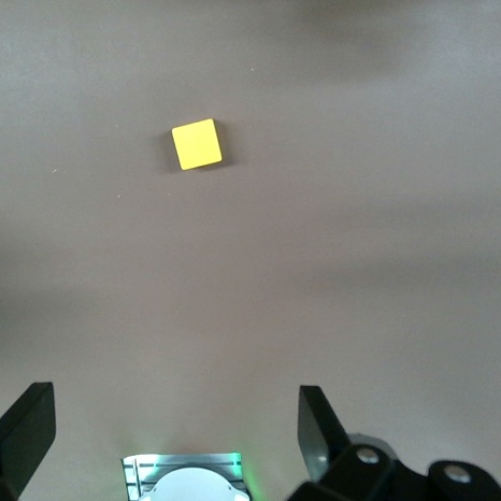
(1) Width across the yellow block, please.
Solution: The yellow block: about 0.05 m.
